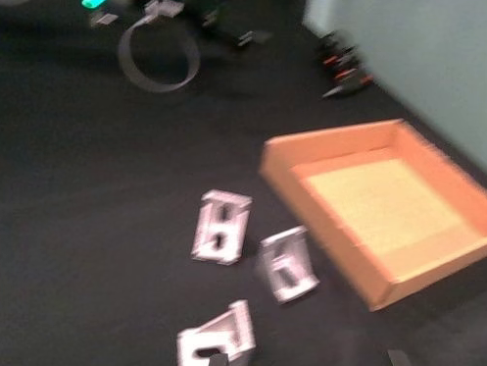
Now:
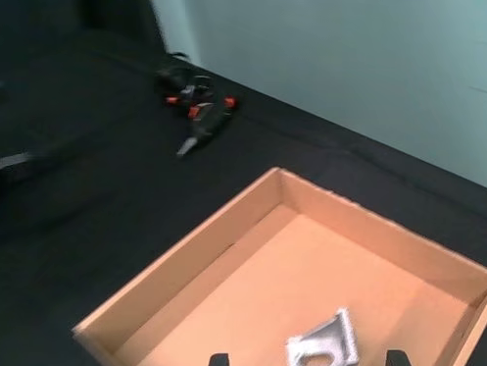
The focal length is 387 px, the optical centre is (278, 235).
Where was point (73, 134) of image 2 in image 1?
[250, 55]
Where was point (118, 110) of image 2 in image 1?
[282, 54]
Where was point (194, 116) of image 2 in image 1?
[339, 78]
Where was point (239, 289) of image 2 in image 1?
[349, 177]
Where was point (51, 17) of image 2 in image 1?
out of view
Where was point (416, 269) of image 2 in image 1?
[461, 211]
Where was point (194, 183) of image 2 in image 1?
[329, 116]
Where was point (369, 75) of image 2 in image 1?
[454, 117]
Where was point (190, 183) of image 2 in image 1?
[326, 114]
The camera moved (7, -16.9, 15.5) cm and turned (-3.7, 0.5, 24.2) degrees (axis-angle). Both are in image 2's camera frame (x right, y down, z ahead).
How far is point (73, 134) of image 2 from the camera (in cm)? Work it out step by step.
In image 1: (250, 55)
Lens distortion: small
Without the rotation = (250, 55) rotated by (3.7, -0.5, -24.2) degrees = (167, 53)
Shift in x = 167 - 73 = 94 px
Pixels from centre = 167 - 278 = -111 px
Depth = (focal length · move right - pixels from centre · move ahead) / shift = (387 · 7 - (-111) · 15.5) / 94 = (2709 - (-1720.5)) / 94 = 4429.5 / 94 = 47.1 cm
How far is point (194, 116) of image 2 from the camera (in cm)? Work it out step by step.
In image 1: (339, 78)
Lens distortion: small
Without the rotation = (339, 78) rotated by (3.7, -0.5, -24.2) degrees = (260, 38)
Shift in y = 38 - 116 = -78 px
Pixels from centre = 38 - 235 = -197 px
Depth = (focal length · move down - pixels from centre · move ahead) / shift = (387 · (-16.9) - (-197) · 15.5) / (-78) = (-6540.3 - (-3053.5)) / (-78) = -3486.8 / (-78) = 44.7 cm
